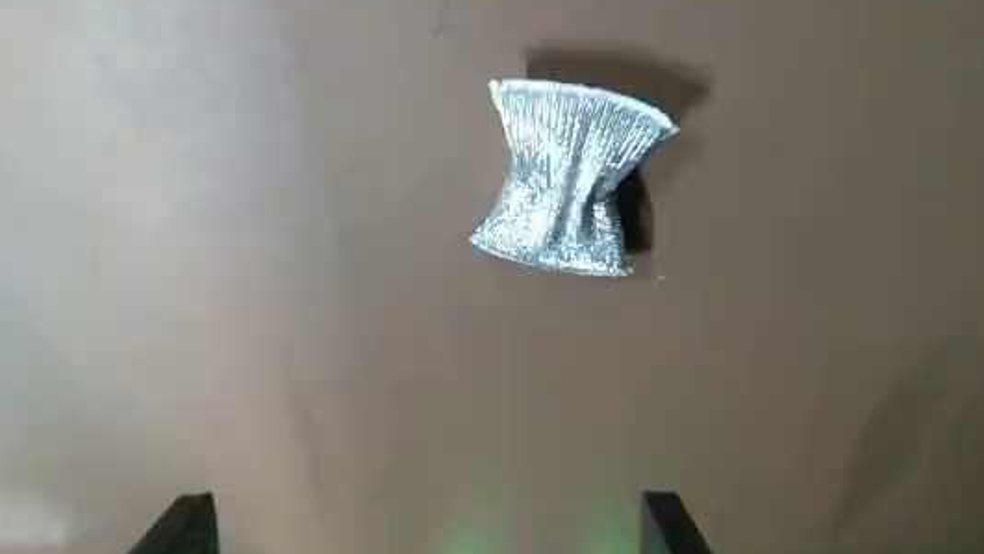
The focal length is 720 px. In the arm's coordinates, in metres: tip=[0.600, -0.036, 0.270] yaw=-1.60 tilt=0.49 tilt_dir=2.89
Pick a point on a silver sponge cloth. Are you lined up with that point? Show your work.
Silver sponge cloth: pixel (577, 139)
Spot straight below the gripper: (516, 83)
Offset right in the image ≈ 0.032 m
Offset up in the image ≈ -0.024 m
Image right, in the arm's axes = (cos(yaw), sin(yaw)) = (cos(-1.60), sin(-1.60)) = (-0.029, -1.000)
Image up, in the arm's axes = (-sin(yaw), cos(yaw)) = (1.000, -0.029)
Move = offset right * image right + offset up * image up = 0.032 * (-0.029, -1.000) + (-0.024) * (1.000, -0.029) = (-0.025, -0.031) m
Goal = tip + move = (0.600, -0.036) + (-0.025, -0.031) = (0.575, -0.067) m
Distance to move = sqrt((-0.025)^2 + (-0.031)^2) = 0.040 m
Lined up (within 0.02 m)? 0.040 >= 0.02, so no
